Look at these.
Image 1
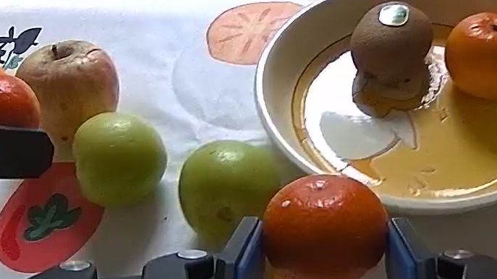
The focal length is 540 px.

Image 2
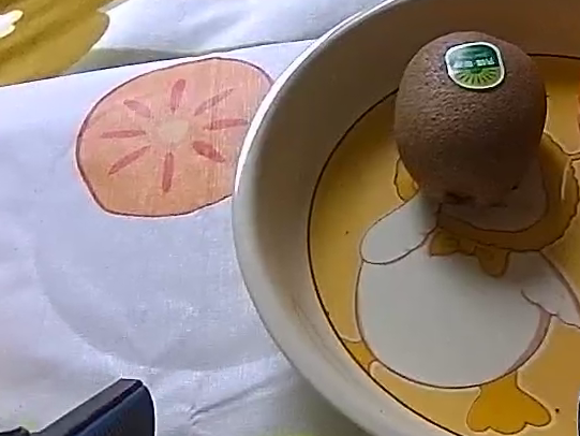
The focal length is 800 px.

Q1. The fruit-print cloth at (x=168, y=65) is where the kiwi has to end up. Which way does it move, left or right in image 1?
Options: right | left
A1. left

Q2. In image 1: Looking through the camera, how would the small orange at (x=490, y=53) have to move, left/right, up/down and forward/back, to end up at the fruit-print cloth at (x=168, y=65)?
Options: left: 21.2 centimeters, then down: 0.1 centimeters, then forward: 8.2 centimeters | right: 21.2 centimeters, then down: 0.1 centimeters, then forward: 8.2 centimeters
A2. left: 21.2 centimeters, then down: 0.1 centimeters, then forward: 8.2 centimeters

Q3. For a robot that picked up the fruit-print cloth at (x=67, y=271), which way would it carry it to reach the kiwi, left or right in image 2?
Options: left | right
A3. right

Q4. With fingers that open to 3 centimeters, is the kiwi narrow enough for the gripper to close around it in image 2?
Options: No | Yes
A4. No

